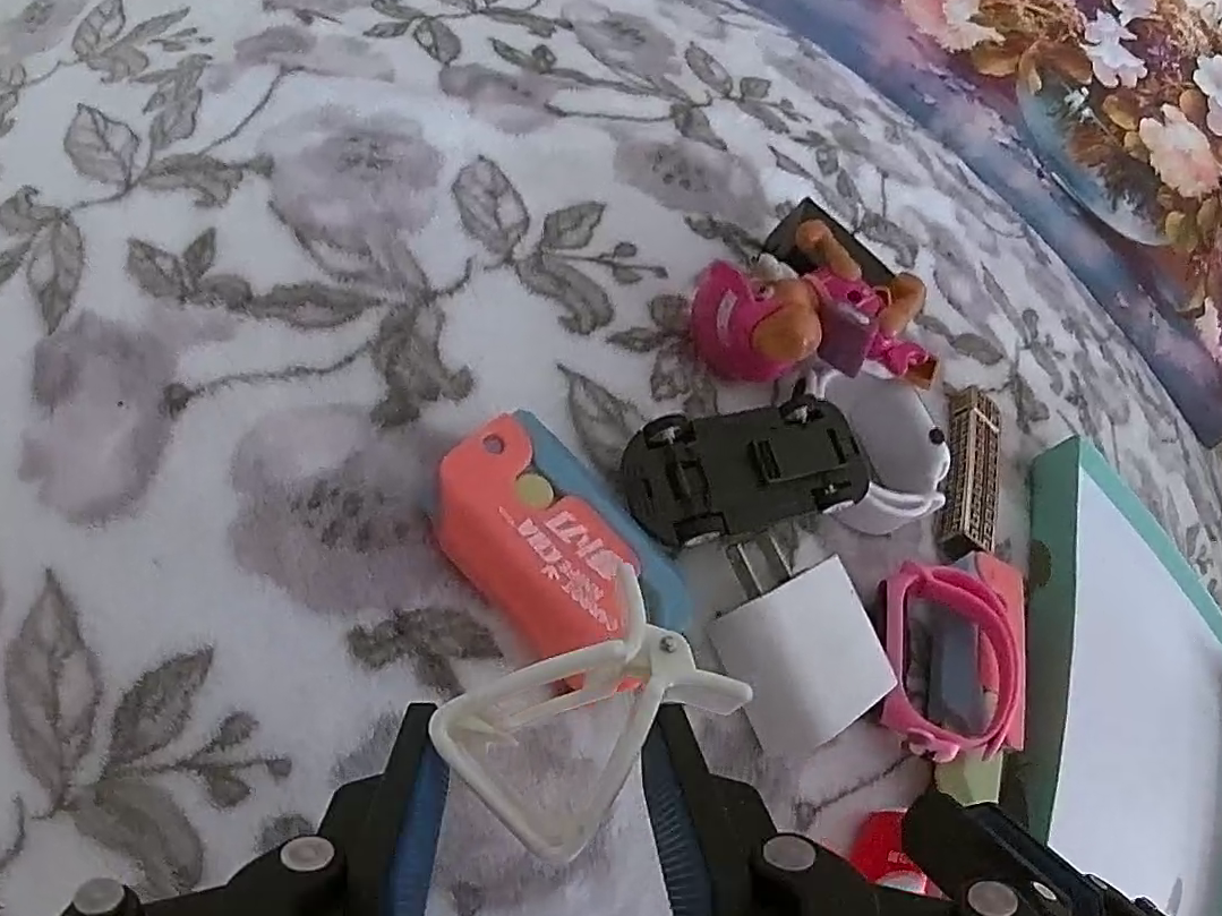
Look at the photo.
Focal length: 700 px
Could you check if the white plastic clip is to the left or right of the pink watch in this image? left
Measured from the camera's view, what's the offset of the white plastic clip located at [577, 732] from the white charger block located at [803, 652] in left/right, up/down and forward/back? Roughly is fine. 58 mm left, 19 mm down and 2 mm forward
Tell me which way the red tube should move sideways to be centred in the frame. left
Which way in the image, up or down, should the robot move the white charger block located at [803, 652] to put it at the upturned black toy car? up
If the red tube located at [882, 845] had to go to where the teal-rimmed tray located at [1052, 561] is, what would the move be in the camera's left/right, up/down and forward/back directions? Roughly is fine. 111 mm right, 82 mm up and 57 mm forward
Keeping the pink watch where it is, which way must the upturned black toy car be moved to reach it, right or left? right
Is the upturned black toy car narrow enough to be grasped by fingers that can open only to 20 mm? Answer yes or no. no
